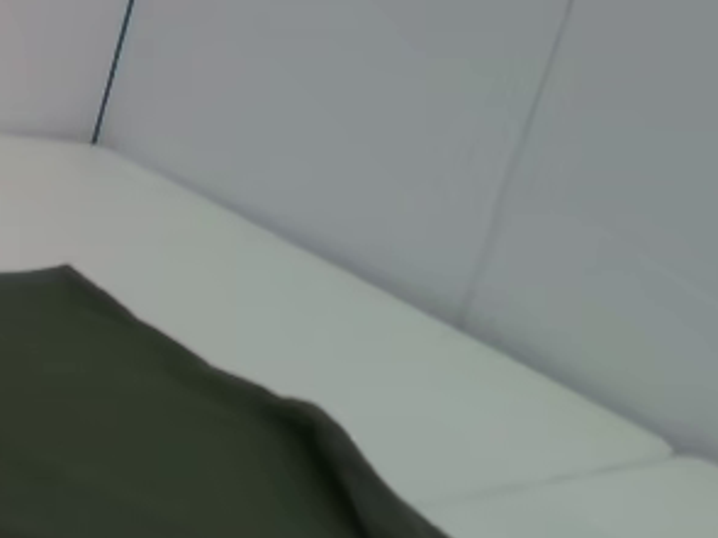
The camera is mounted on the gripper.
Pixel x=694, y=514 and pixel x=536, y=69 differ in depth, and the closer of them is pixel x=694, y=514.
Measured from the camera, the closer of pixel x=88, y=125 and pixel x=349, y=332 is pixel x=349, y=332.
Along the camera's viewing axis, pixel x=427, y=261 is one hundred eight centimetres out.
